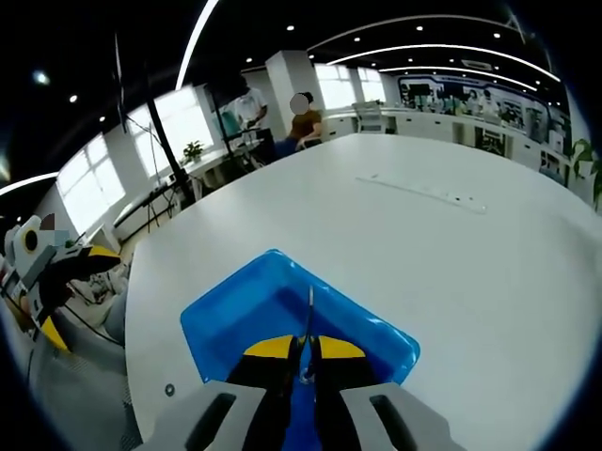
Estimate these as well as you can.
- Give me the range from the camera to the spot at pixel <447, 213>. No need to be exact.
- Maybe 263 millimetres.
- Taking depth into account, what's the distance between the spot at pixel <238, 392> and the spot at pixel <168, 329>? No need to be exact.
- It's about 239 millimetres.
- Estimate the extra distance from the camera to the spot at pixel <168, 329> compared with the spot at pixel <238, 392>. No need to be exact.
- That's about 159 millimetres.
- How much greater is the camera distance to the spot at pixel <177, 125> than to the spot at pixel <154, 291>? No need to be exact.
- Just about 2728 millimetres.
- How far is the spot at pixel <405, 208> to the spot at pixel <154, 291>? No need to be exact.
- 468 millimetres
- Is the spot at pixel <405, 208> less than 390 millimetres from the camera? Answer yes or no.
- Yes.
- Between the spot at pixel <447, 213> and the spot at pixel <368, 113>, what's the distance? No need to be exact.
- They're about 2744 millimetres apart.
